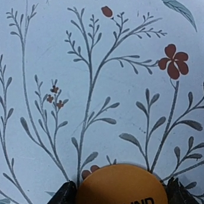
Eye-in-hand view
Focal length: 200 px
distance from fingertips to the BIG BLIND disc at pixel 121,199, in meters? 0.005 meters.
